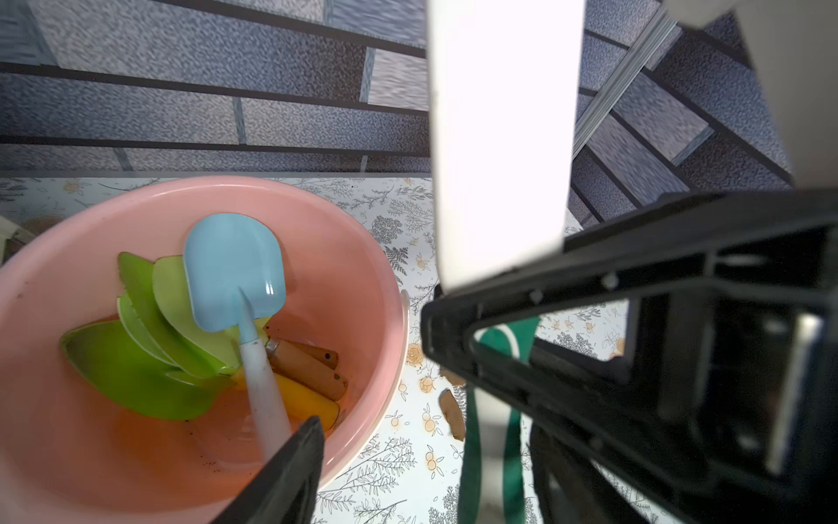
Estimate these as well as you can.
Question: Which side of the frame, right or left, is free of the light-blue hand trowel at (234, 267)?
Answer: Right

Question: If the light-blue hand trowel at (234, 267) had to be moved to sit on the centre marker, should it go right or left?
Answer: Right

